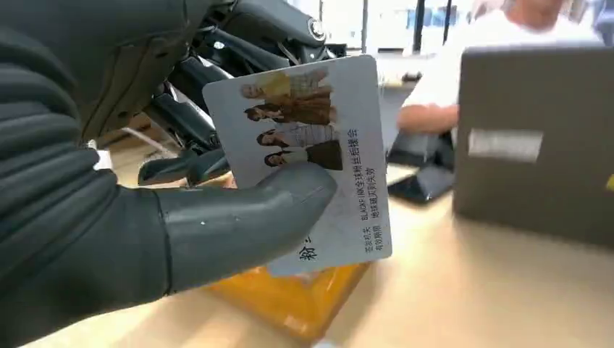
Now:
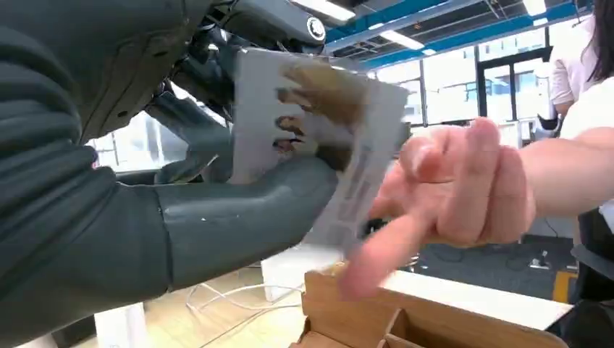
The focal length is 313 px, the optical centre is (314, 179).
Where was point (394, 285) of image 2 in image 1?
hidden
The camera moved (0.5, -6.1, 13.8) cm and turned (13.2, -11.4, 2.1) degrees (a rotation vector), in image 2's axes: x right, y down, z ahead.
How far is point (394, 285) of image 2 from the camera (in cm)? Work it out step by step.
In image 1: hidden, so can't triangulate
Depth ≈ 50.7 cm
